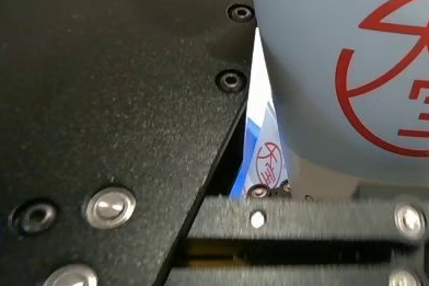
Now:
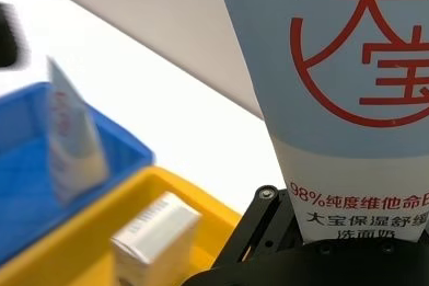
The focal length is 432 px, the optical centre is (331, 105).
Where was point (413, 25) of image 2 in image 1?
moved
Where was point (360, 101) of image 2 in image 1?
moved
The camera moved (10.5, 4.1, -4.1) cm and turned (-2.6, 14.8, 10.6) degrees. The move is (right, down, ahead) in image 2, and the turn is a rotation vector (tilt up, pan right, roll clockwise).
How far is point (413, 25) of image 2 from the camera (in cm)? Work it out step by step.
Match in image 1: it moved, so can't triangulate
Estimated depth ≈ 7.5 cm
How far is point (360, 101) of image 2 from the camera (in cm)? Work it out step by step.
Match in image 1: it moved, so can't triangulate
Estimated depth ≈ 8.5 cm
